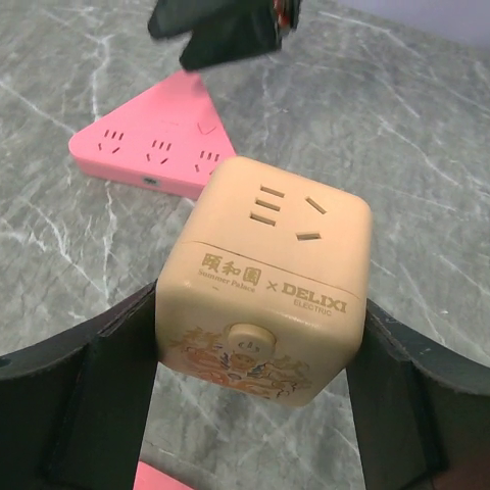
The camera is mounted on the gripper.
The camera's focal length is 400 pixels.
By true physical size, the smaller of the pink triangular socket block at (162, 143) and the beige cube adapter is the beige cube adapter.
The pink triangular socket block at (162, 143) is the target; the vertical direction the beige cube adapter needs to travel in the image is up.
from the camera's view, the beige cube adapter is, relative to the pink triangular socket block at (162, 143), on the right.
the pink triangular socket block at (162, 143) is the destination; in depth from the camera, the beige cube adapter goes farther
